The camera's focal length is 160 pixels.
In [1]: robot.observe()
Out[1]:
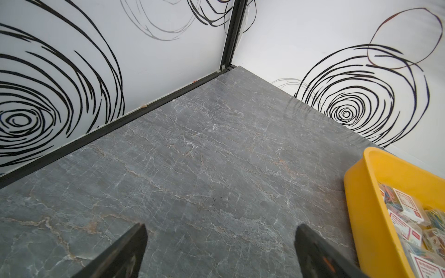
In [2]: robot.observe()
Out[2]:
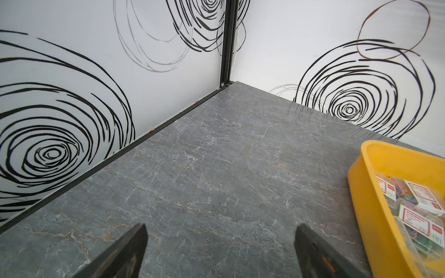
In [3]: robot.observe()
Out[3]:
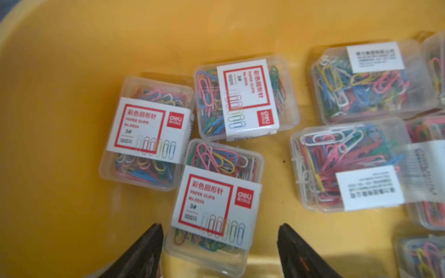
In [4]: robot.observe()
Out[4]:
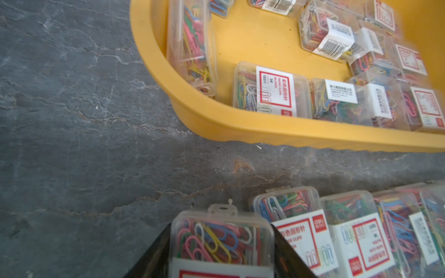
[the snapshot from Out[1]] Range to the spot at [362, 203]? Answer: 242 mm
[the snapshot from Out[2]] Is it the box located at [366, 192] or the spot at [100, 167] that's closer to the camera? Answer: the box located at [366, 192]
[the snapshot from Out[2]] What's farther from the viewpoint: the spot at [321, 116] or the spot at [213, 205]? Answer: the spot at [321, 116]
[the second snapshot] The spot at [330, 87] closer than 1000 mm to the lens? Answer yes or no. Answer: yes
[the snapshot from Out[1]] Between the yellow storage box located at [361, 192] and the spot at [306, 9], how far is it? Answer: 461 mm
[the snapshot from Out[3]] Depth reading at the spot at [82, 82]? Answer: 96 mm
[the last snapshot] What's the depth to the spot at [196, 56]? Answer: 100 mm
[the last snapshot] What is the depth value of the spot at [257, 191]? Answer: 134 mm
